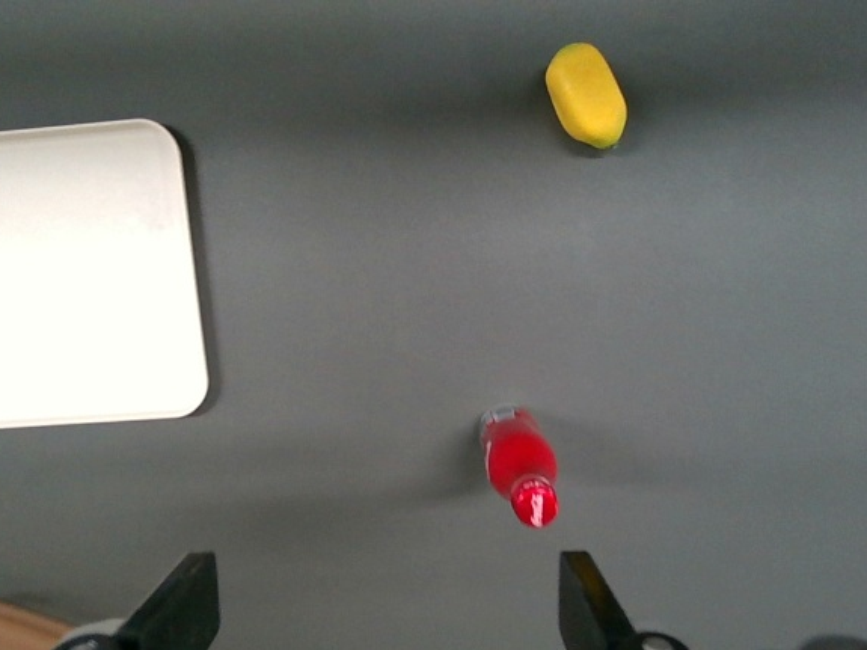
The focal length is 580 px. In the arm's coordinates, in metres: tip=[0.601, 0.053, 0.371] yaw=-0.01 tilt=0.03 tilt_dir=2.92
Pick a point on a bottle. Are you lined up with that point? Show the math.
Bottle: at (520, 459)
Going straight down, the gripper lands at: (424, 370)
Offset right in the image ≈ 0.070 m
Offset up in the image ≈ -0.046 m
Image right, in the arm's axes = (cos(yaw), sin(yaw)) = (cos(-0.01), sin(-0.01)) = (1.000, -0.010)
Image up, in the arm's axes = (-sin(yaw), cos(yaw)) = (0.010, 1.000)
Move = offset right · image right + offset up · image up = 0.070 · (1.000, -0.010) + (-0.046) · (0.010, 1.000) = (0.070, -0.047) m
New position = tip + move = (0.601, 0.053) + (0.070, -0.047) = (0.671, 0.006) m
Distance to move = √(0.070² + (-0.047)²) = 0.084 m
Lined up (within 0.02 m)? 0.084 ≥ 0.02, so no
